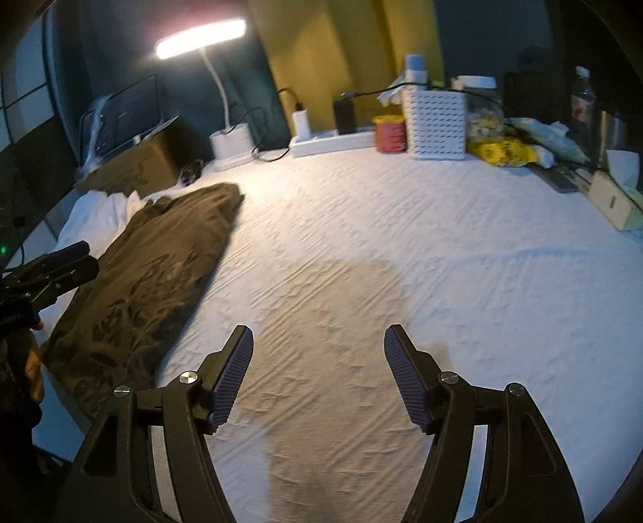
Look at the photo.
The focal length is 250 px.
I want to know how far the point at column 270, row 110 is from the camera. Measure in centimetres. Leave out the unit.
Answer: 45.9
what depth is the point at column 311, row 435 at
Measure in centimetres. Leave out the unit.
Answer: 12.0
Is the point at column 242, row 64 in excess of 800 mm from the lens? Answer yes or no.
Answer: no
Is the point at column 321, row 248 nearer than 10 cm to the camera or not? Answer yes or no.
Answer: no
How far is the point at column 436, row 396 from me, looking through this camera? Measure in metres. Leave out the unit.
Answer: 0.067
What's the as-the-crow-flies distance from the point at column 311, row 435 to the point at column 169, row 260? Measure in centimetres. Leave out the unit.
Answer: 23.2
